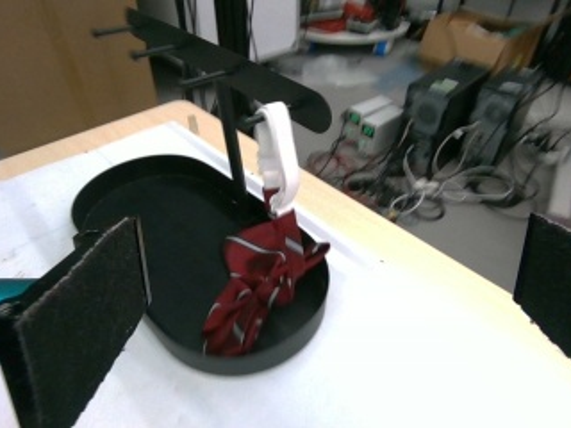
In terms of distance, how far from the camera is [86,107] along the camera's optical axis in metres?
1.822

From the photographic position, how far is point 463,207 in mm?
1470

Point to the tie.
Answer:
(263, 268)

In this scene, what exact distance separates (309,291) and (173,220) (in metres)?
0.172

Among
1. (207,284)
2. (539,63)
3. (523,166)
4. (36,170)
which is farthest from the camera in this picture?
(539,63)

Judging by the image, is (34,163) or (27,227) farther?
(34,163)

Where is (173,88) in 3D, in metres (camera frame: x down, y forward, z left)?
(-0.719, 2.216, 0.636)

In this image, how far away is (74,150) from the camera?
0.563m

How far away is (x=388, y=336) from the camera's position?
0.313 m

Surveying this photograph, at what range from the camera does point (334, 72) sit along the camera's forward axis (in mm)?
2536

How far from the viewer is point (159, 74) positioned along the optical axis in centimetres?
237.5

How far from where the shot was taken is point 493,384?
0.282 m

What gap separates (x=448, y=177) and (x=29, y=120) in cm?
180.9

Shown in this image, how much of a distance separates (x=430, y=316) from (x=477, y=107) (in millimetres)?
1436

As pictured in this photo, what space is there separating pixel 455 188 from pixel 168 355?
1481 mm

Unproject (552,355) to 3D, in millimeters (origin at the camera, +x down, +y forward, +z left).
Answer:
(115, 309, -216)

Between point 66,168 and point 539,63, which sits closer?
point 66,168

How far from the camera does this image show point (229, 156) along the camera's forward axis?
0.357m
